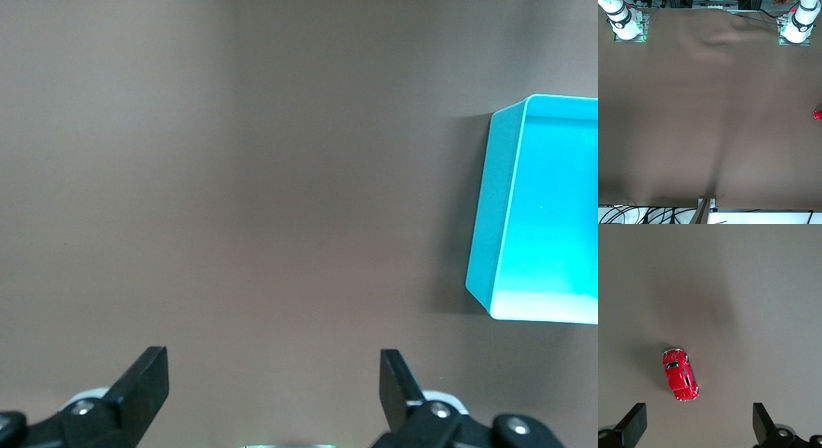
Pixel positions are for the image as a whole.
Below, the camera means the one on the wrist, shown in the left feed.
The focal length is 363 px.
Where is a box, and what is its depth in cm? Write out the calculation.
Location: (486, 213)
Edge pixels: (531, 96), (531, 320)
Size in the image = 320 - 96 = 224 px
True size ≈ 33.2 cm
Depth = focal length · true size / size in the image = 363 · 33.2 / 224 = 53.8 cm
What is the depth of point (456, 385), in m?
0.669
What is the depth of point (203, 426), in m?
0.674
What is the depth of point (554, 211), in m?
0.611
